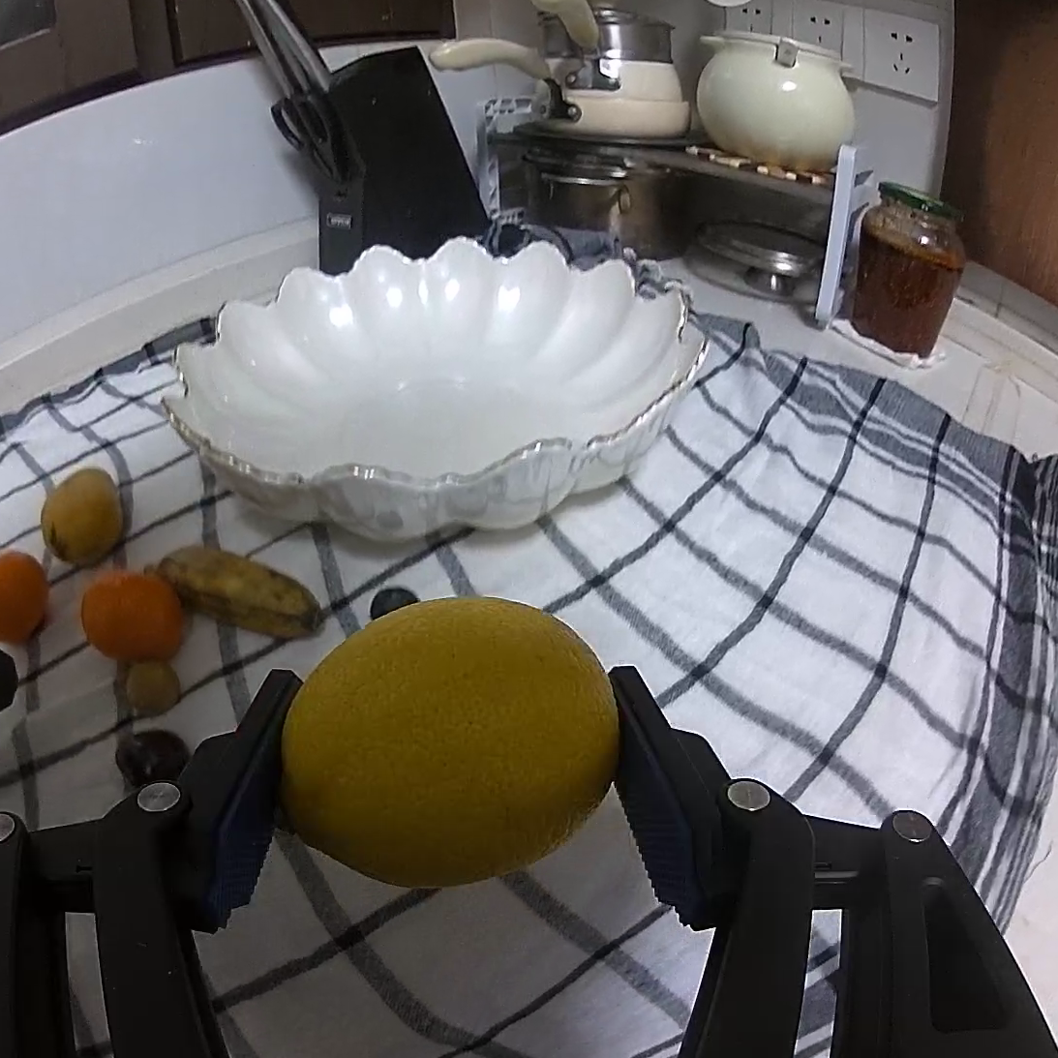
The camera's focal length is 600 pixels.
- Before I pick it up, is the banana seen at (225, 587) wider than 0.7 inches? Yes or no?
- Yes
- Can you tell how far the jar seen at (913, 250) is from the camera in inches?
- The jar seen at (913, 250) is at a depth of 13.5 inches.
- Work out how far the white scalloped bowl is from the camera's viewpoint. In inches, please.
- The white scalloped bowl lies at roughly 14.5 inches from the camera.
